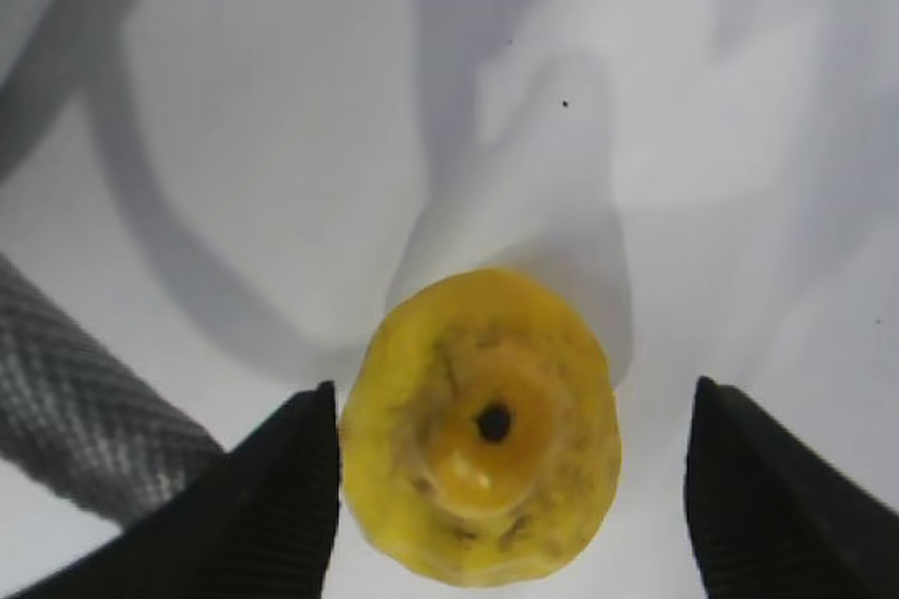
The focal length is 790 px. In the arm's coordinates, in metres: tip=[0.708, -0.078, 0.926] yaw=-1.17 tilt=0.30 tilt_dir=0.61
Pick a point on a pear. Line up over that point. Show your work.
Pear: pixel (482, 426)
Spot straight below the gripper: (516, 390)
Offset right in the image ≈ -0.007 m
Offset up in the image ≈ -0.006 m
Image right, in the arm's axes = (cos(yaw), sin(yaw)) = (cos(-1.17), sin(-1.17)) = (0.390, -0.921)
Image up, in the arm's axes = (-sin(yaw), cos(yaw)) = (0.921, 0.390)
Move = offset right · image right + offset up · image up = -0.007 · (0.390, -0.921) + (-0.006) · (0.921, 0.390) = (-0.008, 0.004) m
New position = tip + move = (0.708, -0.078) + (-0.008, 0.004) = (0.700, -0.074) m
Distance to move = √((-0.008)² + 0.004²) = 0.009 m
Lined up before the move (within 0.02 m)? 0.009 < 0.02, so yes
